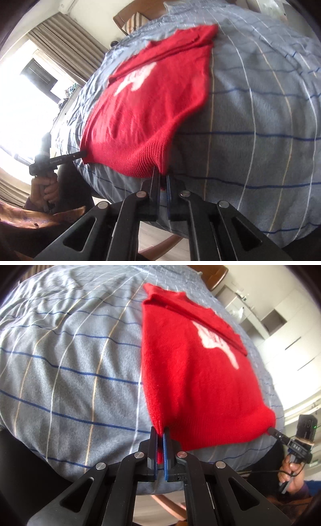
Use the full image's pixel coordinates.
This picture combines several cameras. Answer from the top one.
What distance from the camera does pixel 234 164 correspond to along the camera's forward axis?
101 mm

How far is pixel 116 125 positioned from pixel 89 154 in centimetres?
13.5

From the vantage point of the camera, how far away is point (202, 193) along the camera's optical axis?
0.381ft

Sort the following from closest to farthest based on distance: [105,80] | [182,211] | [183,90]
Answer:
[182,211] < [183,90] < [105,80]

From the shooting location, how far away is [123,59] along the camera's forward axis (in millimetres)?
538

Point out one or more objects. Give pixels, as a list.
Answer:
- wooden headboard [140, 8]

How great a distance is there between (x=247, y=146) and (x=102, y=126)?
9.83 inches

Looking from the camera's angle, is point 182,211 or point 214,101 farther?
point 214,101

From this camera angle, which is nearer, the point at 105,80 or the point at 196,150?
the point at 196,150

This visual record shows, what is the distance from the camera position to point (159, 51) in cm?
26.0

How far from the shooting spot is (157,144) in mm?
117

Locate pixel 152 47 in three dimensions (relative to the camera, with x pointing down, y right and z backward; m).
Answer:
(-0.332, -0.036, -0.365)

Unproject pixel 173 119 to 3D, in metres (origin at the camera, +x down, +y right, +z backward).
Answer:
(-0.020, 0.013, -0.130)

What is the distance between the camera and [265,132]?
0.086 m

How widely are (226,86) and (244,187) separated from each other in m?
0.113

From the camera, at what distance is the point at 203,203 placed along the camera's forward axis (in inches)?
2.58

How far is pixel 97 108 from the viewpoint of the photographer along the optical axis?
307 millimetres

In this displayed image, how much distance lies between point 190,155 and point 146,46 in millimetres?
462
